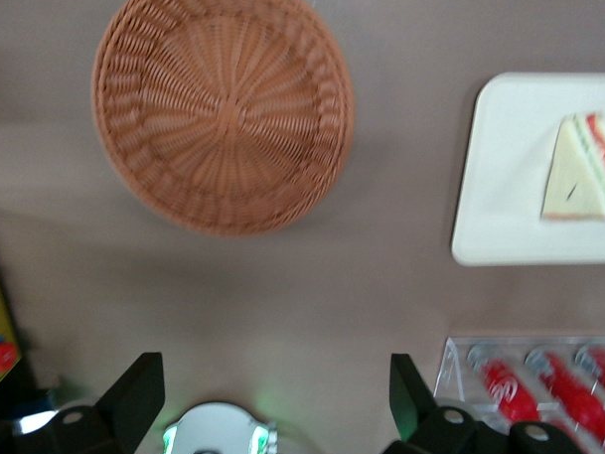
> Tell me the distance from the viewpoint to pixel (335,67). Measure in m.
0.414 m from the camera.
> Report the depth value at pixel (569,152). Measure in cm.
Maybe 49.4 cm.
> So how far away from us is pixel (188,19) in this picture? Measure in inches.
Looks like 17.0 in.
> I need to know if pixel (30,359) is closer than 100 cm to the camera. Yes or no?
yes
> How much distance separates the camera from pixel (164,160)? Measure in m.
About 0.496 m from the camera.
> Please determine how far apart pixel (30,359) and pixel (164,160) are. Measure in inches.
Straight line: 17.0 in.
